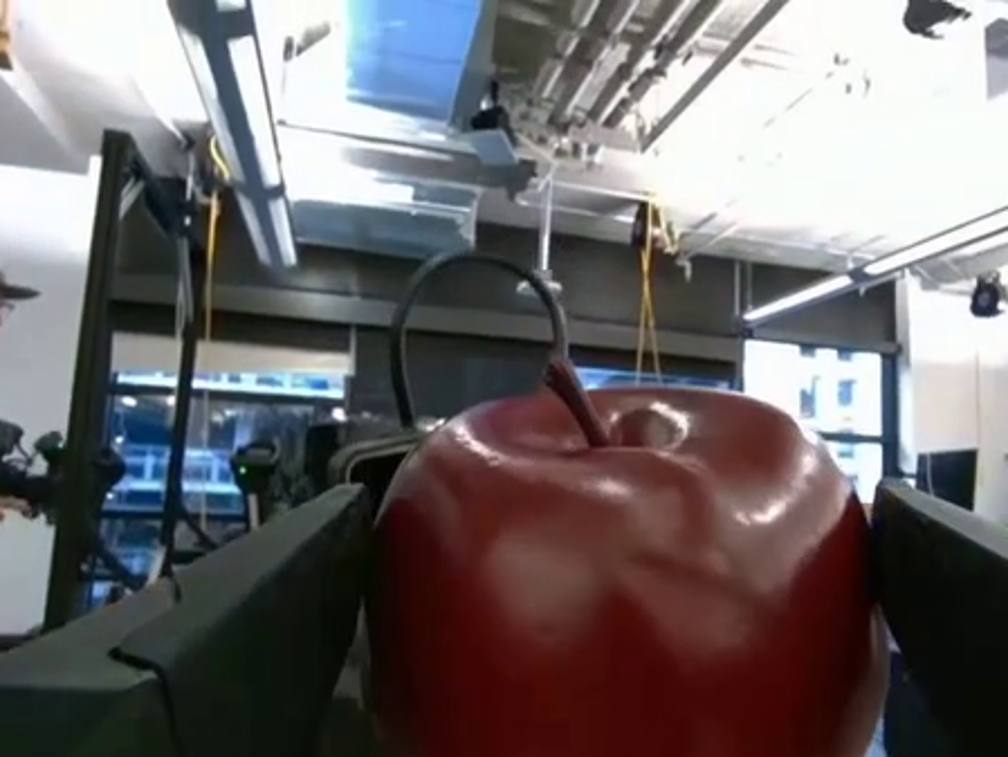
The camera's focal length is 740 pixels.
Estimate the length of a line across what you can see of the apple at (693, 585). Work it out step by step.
True span ≈ 6.5 cm
Edges: (373, 585), (867, 585)
Span in pixels = 867 − 373 = 494 px
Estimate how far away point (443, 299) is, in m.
4.41
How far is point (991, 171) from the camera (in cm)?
362.3
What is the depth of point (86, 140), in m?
3.50
